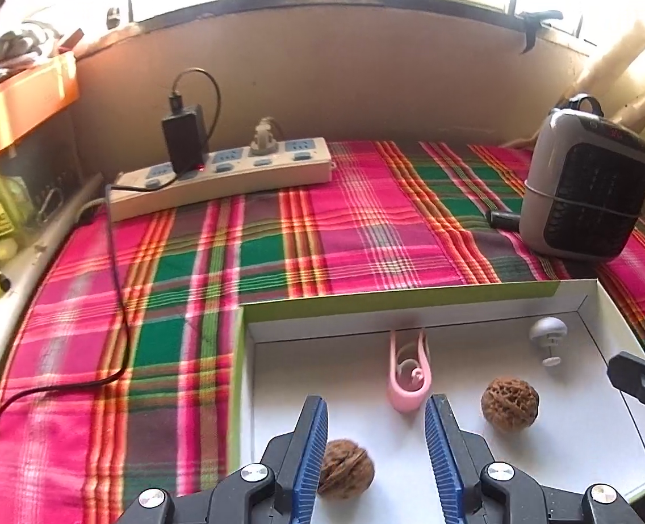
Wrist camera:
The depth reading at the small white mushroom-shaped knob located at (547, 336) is 17.9 centimetres.
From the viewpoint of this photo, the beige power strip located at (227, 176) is 34.3 centimetres away.
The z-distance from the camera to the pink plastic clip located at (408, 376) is 17.6 centimetres.
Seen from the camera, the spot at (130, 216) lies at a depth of 34.4 centimetres.
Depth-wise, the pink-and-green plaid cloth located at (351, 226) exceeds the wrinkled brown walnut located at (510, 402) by 15.8 centimetres.
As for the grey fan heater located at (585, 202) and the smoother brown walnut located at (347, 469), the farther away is the grey fan heater.
